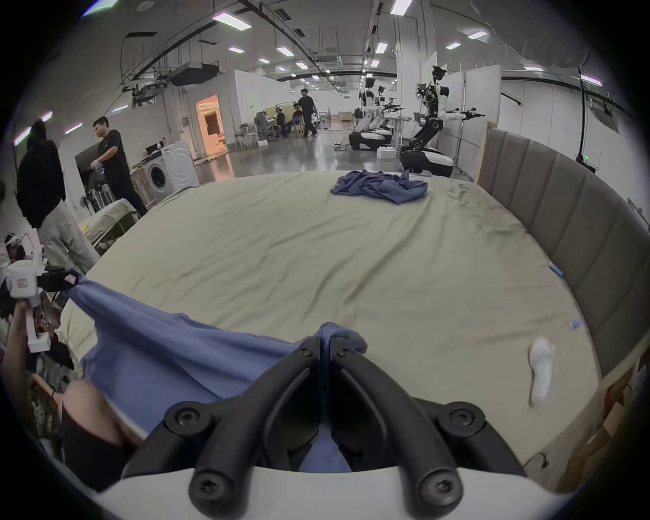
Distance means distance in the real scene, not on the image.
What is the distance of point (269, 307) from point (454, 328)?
12.93 inches

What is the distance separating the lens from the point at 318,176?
2.819 feet

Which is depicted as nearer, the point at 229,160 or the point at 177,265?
the point at 177,265

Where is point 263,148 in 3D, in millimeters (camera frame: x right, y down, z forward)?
(-1742, -3194, 4749)

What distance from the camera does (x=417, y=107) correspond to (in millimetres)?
3914

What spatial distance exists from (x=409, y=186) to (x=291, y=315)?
24.97 inches

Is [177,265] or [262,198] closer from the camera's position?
[177,265]

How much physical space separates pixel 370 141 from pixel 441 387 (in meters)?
4.035

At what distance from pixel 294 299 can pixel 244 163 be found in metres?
4.262

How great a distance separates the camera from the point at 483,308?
287mm

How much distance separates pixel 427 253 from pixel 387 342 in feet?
0.818

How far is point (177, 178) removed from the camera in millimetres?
2107

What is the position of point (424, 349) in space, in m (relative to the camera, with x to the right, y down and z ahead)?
(0.155, 0.138, 0.254)

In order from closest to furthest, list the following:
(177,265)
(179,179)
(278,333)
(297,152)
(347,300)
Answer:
(278,333)
(347,300)
(177,265)
(179,179)
(297,152)

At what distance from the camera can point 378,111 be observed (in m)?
2.890

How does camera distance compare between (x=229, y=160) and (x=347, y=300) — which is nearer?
(x=347, y=300)

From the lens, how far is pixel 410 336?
27.4 centimetres

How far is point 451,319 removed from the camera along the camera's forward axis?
28.5 centimetres

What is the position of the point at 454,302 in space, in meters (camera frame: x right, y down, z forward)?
(0.248, 0.080, 0.309)

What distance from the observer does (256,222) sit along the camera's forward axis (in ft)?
1.853

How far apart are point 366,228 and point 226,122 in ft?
25.769

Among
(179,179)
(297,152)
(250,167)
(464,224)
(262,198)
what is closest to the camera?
(464,224)

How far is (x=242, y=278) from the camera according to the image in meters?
0.387
